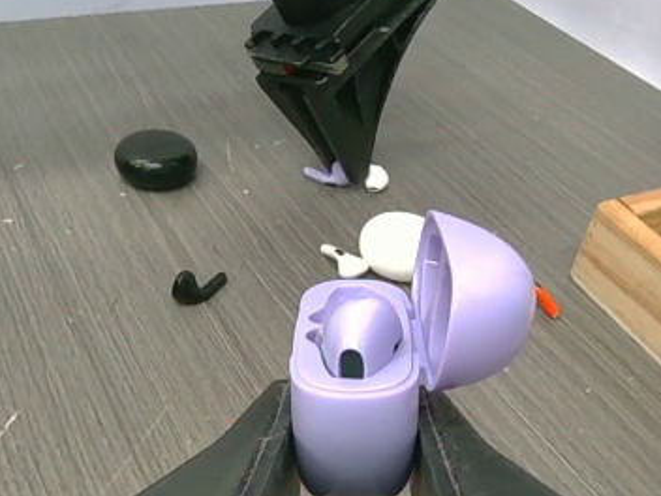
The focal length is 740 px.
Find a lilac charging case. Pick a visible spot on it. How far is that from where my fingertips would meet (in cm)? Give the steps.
Where the fingertips would meet: at (354, 399), depth ≈ 14.9 cm
Lilac charging case: at (372, 341), depth ≈ 11.3 cm
Ahead = object depth − fingertip depth = 11.3 − 14.9 = -3.6 cm
Right of the fingertips ≈ 0.3 cm
Down from the fingertips ≈ -1.3 cm
Total distance = √(ahead² + right² + down²) = √((-3.6)² + 0.3² + (-1.3)²) = 3.8 cm
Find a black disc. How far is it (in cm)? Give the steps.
Location: (156, 160)
Edge pixels: (115, 160), (196, 160)
Size in pixels = 196 − 115 = 81 px
Actual size ≈ 4.7 cm
Distance = focal length × actual size ÷ size in pixels = 740 × 4.7 ÷ 81 = 42.9 cm
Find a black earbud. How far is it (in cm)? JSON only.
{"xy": [184, 292], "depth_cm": 37.0}
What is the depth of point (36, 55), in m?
0.55
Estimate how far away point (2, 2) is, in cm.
63.0
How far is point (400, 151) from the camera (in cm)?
51.8
